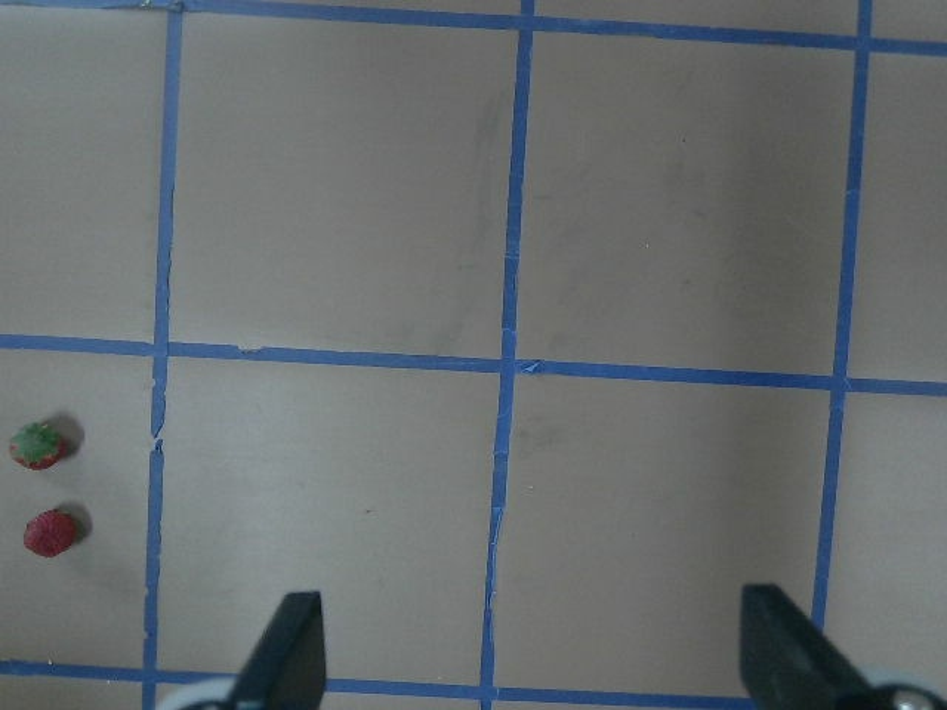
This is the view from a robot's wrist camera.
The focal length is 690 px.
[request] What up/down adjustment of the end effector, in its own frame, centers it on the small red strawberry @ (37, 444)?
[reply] Go 3.1 centimetres down.
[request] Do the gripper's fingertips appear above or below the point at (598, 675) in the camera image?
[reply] The gripper's fingertips appear above the point at (598, 675) in the camera image.
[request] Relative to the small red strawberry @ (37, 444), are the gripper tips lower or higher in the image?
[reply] In the image, the gripper tips appear lower than the small red strawberry @ (37, 444).
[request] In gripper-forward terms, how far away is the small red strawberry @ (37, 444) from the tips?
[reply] Something like 29.2 centimetres.
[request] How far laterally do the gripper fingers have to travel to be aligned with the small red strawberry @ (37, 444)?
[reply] Best guess: 30.8 centimetres to the left.
